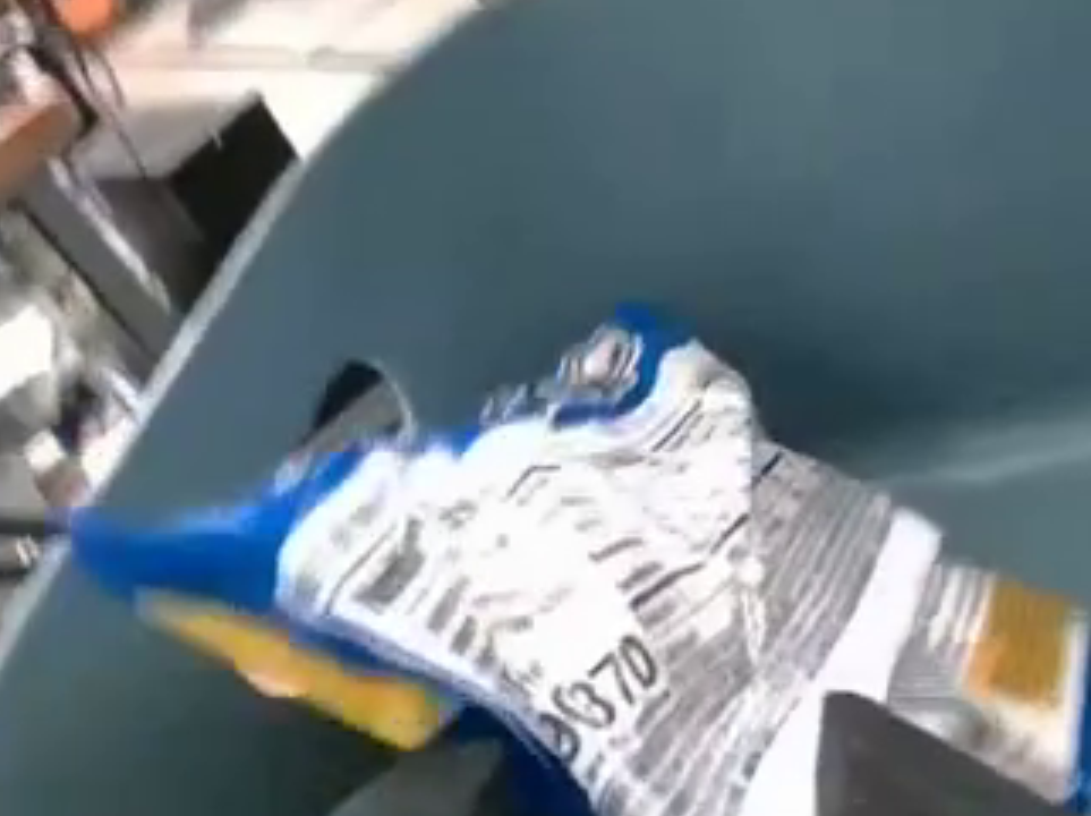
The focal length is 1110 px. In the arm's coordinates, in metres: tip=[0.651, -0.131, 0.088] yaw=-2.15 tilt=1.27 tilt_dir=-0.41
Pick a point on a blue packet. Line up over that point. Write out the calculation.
Blue packet: at (610, 627)
Spot straight below the gripper: (664, 761)
Error right in the image: about 0.000 m
Error up in the image: about 0.007 m
Image right, in the arm's axes = (cos(yaw), sin(yaw)) = (cos(-2.15), sin(-2.15)) = (-0.547, -0.837)
Image up, in the arm's axes = (-sin(yaw), cos(yaw)) = (0.837, -0.547)
Move = error right * image right + error up * image up = 0.000 * (-0.547, -0.837) + 0.007 * (0.837, -0.547) = (0.006, -0.004) m
Target = tip + move = (0.651, -0.131) + (0.006, -0.004) = (0.657, -0.135) m
Distance to move = sqrt(0.006^2 + (-0.004)^2) = 0.007 m
Lined up before moving (within 0.02 m)? 0.007 < 0.02, so yes
